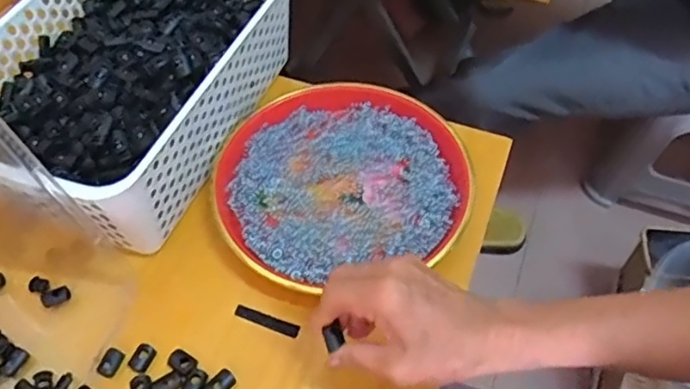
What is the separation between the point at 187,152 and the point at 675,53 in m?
0.712

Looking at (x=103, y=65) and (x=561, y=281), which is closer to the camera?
(x=103, y=65)

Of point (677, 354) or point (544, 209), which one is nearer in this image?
point (677, 354)

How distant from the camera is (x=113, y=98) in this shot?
488mm

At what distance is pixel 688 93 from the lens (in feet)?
2.655

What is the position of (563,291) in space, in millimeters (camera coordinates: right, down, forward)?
(385, 171, 1045)

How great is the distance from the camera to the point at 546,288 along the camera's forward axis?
1.043 metres

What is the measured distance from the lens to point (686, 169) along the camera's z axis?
1173mm

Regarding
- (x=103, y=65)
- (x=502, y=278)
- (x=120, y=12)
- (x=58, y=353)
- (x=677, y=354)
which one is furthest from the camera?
(x=502, y=278)

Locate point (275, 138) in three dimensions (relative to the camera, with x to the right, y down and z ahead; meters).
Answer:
(-0.065, -0.052, 0.558)

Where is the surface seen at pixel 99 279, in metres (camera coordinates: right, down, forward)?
(-0.200, 0.069, 0.483)

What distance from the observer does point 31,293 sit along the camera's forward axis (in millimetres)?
477

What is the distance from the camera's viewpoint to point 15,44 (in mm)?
518

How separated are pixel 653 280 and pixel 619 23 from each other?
371 mm

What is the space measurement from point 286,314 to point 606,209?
851 millimetres

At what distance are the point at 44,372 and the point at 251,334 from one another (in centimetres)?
15.1

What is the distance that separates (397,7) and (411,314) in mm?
1068

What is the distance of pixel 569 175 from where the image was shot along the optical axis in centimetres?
110.3

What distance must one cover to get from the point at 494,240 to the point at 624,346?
67.9cm

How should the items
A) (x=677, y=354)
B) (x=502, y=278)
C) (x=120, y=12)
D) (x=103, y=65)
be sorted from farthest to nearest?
(x=502, y=278) > (x=120, y=12) > (x=103, y=65) > (x=677, y=354)

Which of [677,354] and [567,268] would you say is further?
[567,268]

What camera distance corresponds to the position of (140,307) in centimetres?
46.9

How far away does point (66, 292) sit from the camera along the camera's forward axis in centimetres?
47.5
